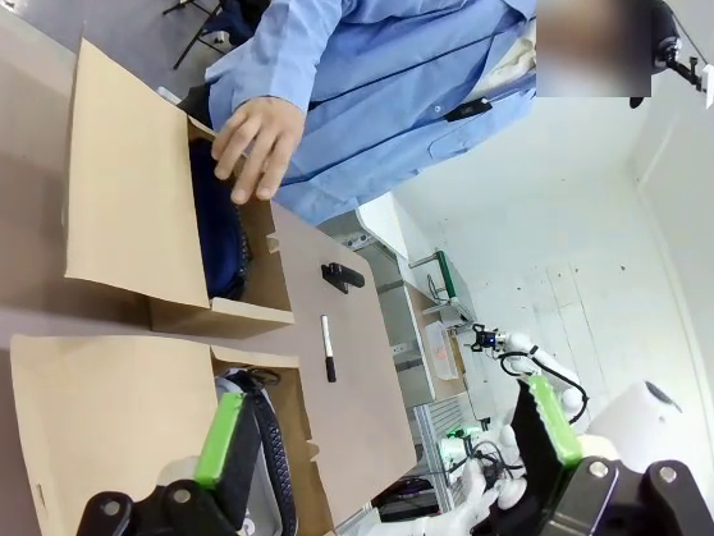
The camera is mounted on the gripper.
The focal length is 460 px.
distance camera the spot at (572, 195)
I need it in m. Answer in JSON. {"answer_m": 3.39}
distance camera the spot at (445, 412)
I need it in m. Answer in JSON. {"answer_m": 2.01}
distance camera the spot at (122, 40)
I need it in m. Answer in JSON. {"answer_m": 1.59}
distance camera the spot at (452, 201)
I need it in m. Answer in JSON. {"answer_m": 3.47}
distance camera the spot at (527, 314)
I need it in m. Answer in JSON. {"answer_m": 3.27}
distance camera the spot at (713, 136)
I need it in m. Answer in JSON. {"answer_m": 2.03}
